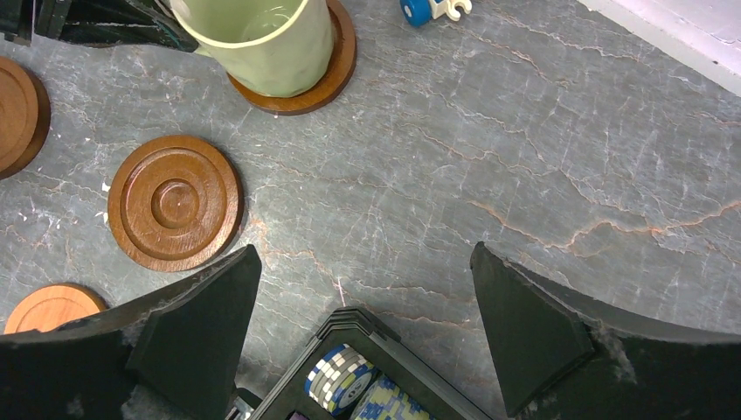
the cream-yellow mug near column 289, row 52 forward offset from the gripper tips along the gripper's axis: 14.3 cm
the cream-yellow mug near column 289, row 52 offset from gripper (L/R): 4.8 cm left
